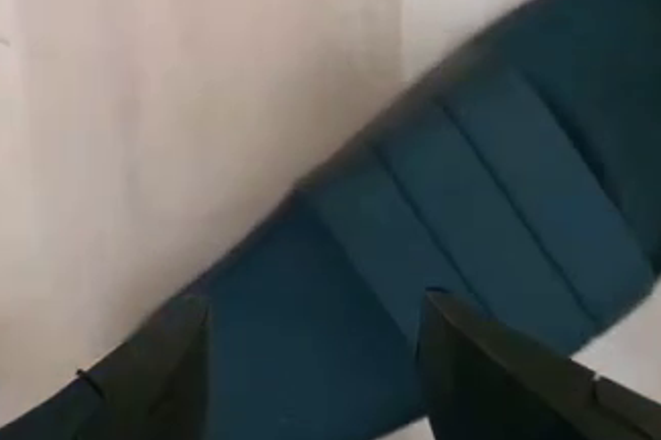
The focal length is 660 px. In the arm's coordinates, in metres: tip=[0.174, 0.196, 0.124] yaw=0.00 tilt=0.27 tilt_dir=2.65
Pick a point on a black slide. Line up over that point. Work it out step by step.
Black slide: at (519, 194)
Where the gripper would land: (354, 211)
Offset right in the picture ~ 0.042 m
Offset up in the picture ~ 0.008 m
Picture right, in the arm's axes = (cos(yaw), sin(yaw)) = (cos(0.00), sin(0.00)) = (1.000, 0.000)
Picture up, in the arm's axes = (-sin(yaw), cos(yaw)) = (0.000, 1.000)
Move = offset right * picture right + offset up * picture up = 0.042 * (1.000, 0.000) + 0.008 * (0.000, 1.000) = (0.042, 0.008) m
Goal = tip + move = (0.174, 0.196) + (0.042, 0.008) = (0.216, 0.204) m
Length of the move = sqrt(0.042**2 + 0.008**2) = 0.043 m
Lined up before the move (within 0.02 m)? 0.043 >= 0.02, so no
